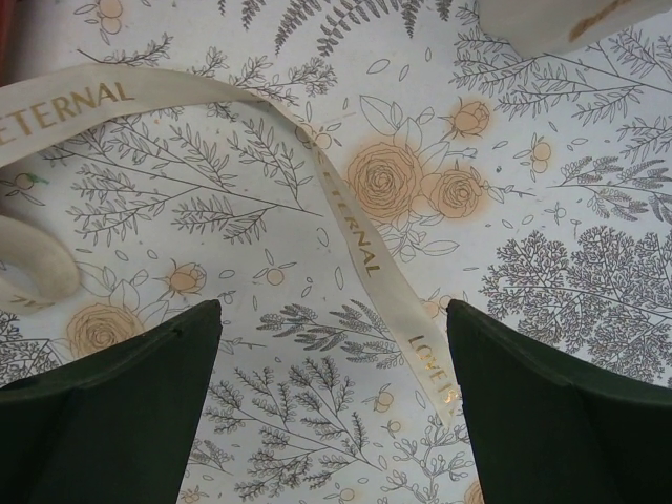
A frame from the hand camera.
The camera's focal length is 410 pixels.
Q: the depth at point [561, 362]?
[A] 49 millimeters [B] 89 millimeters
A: [B] 89 millimeters
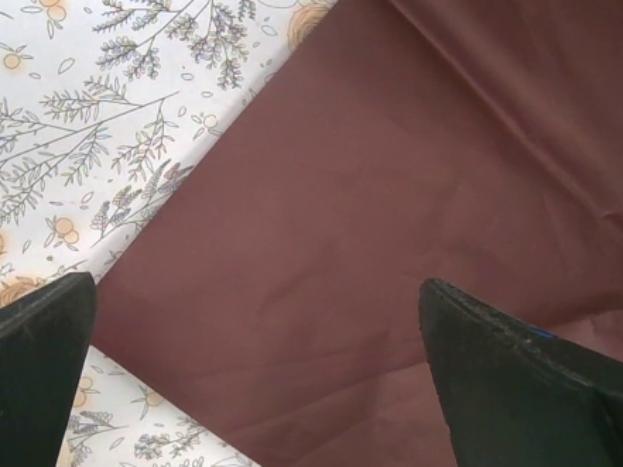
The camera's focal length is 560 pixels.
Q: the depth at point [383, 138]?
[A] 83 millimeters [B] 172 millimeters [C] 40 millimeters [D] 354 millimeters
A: [D] 354 millimeters
